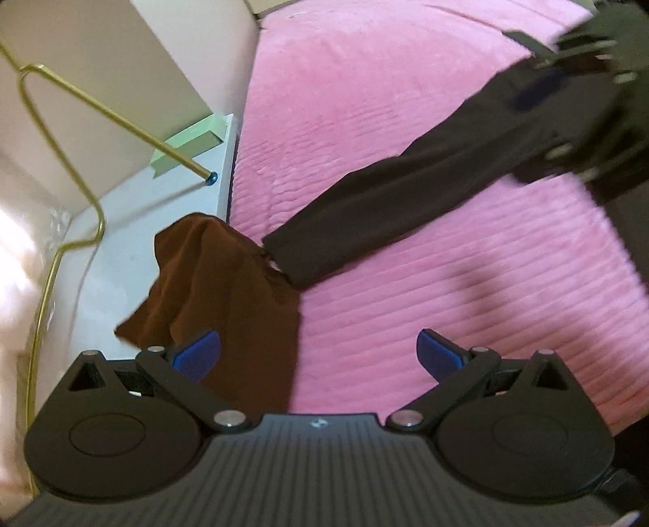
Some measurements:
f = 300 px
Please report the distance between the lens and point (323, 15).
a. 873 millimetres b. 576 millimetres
a. 873 millimetres
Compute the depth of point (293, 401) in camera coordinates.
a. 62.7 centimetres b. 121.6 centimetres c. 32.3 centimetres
c. 32.3 centimetres
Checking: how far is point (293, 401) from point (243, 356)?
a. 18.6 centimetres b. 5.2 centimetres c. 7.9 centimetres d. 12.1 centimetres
c. 7.9 centimetres
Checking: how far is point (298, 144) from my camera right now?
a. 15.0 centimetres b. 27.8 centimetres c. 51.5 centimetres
c. 51.5 centimetres
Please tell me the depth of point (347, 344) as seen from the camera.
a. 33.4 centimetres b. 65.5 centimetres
a. 33.4 centimetres
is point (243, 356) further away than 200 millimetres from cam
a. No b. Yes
b. Yes
